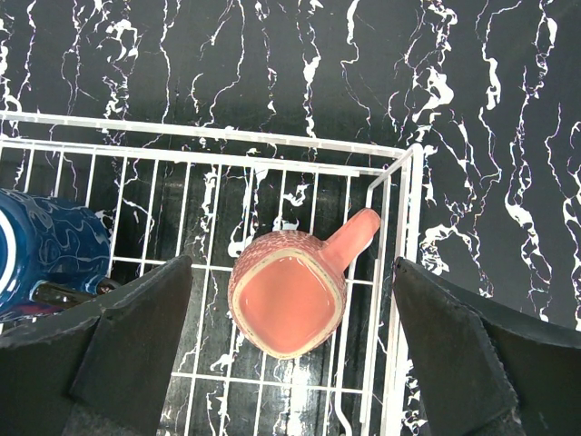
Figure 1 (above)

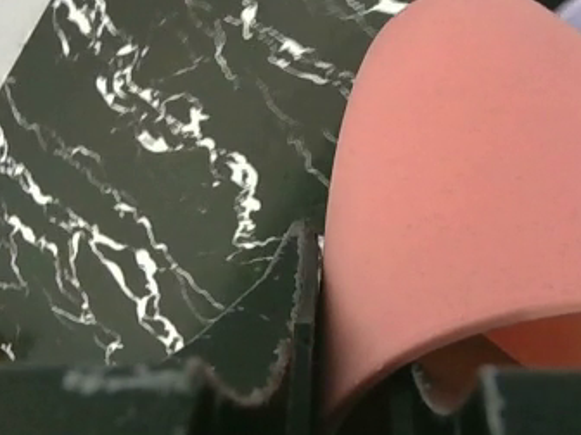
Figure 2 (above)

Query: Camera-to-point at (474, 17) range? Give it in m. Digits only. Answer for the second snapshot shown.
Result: 0.145
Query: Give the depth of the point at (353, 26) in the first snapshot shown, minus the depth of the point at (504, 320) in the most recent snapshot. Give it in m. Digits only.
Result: 0.266
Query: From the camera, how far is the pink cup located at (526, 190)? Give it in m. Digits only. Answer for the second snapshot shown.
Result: 0.095
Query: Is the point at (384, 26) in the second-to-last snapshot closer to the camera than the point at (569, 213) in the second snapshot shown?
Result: no
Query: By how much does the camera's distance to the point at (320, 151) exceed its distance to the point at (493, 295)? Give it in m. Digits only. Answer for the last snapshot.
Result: 0.360
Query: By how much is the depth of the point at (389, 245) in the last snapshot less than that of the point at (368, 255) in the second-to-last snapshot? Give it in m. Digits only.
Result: 0.223
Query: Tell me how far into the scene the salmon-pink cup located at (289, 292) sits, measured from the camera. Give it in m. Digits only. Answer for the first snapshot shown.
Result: 0.175
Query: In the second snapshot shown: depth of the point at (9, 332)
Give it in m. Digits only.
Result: 0.580
